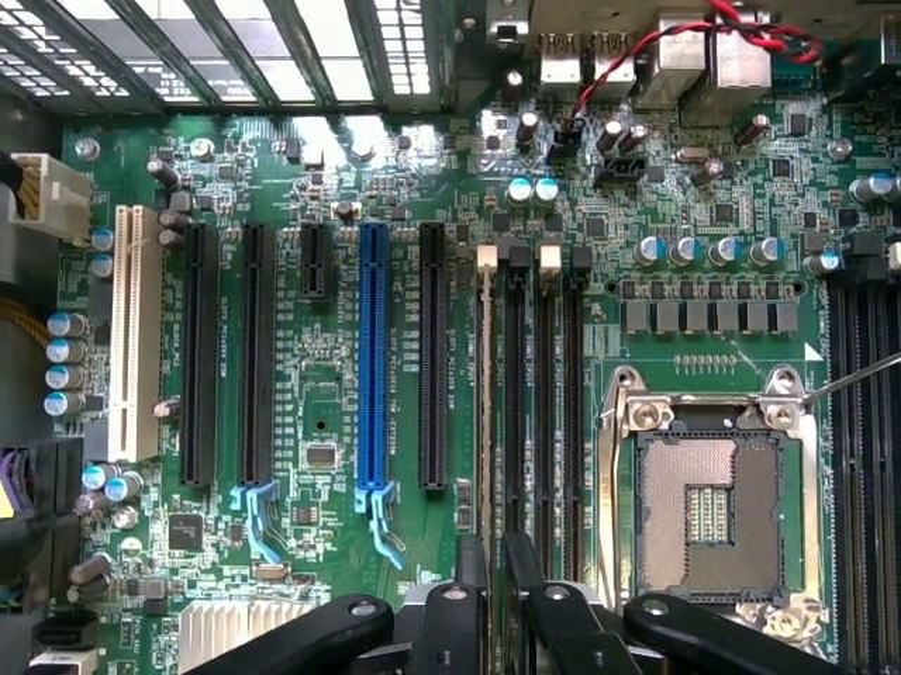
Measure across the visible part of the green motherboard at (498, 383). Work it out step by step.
True size: about 23.6 cm
Edges: (159, 391), (826, 377)
Apparent size = sqrt((826 - 159)^2 + (391 - 377)^2) = 667 px
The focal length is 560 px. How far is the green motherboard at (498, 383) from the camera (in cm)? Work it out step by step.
Distance from the camera = focal length * true size / apparent size = 560 * 23.6 / 667 = 19.8 cm
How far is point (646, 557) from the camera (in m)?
0.190
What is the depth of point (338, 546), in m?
0.194
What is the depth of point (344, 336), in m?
0.197
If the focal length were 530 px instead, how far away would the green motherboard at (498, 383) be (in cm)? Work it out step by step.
Distance from the camera = focal length * true size / apparent size = 530 * 23.6 / 667 = 18.8 cm
